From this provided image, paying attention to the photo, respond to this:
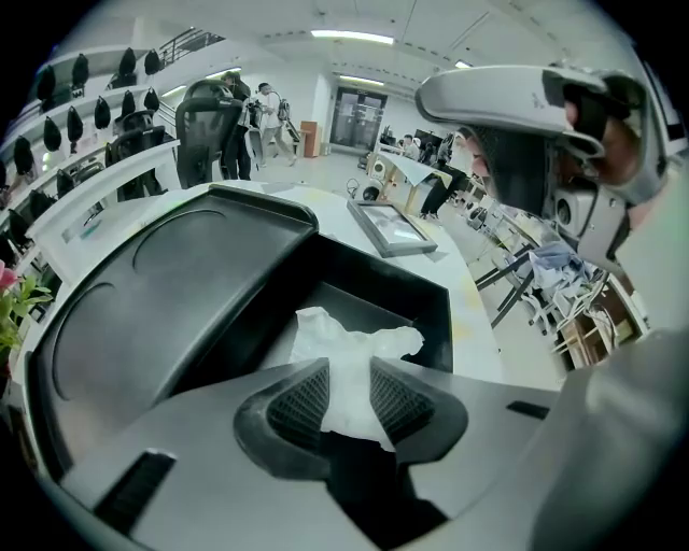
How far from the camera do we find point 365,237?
0.858 ft

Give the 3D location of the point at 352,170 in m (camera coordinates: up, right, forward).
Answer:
(2.467, 0.131, 3.350)

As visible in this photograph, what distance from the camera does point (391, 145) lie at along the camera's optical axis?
304.2 cm

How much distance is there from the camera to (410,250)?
9.85 inches

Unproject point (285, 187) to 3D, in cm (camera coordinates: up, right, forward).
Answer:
(20.2, -13.6, 32.5)

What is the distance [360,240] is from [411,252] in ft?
0.283

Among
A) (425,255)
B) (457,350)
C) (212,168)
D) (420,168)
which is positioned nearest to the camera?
(457,350)

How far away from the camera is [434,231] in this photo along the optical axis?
0.320 m

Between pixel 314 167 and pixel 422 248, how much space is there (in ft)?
12.244

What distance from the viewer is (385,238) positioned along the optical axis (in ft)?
0.817

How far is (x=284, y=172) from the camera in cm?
254.7

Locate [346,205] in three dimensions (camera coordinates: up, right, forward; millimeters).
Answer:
(150, -2, 319)

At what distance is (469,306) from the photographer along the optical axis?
0.206m

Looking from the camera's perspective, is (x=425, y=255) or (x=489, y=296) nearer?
(x=425, y=255)

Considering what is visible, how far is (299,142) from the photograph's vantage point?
3465 mm

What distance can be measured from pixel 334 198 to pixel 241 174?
2281 mm

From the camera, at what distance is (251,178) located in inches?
86.44

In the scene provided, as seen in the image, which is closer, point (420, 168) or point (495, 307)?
point (420, 168)

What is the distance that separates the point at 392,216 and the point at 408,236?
2.55 inches

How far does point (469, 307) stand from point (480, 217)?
3.319m

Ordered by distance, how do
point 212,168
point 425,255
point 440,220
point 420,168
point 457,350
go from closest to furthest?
1. point 457,350
2. point 425,255
3. point 212,168
4. point 420,168
5. point 440,220

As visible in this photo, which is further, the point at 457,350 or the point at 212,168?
the point at 212,168

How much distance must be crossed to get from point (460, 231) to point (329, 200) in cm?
277.6
